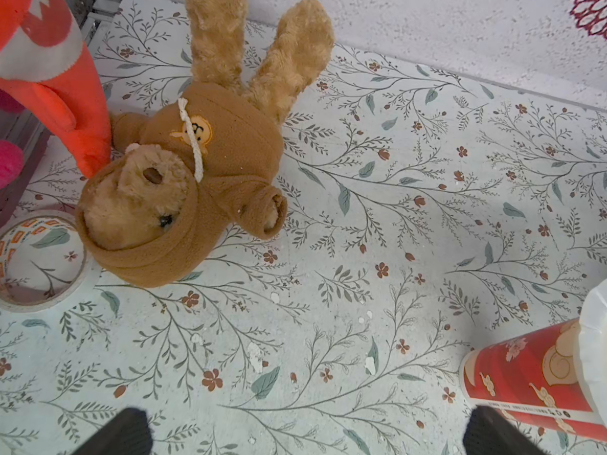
the brown bunny plush camera depth:
0.287 m
forward gap from fingertips along the approach axis to the tape roll at x=41, y=272:
0.211 m
the brown bunny plush sideways correction:
Left: 0.104 m
left/right shift for the tape roll at x=41, y=272:
Left: 0.260 m
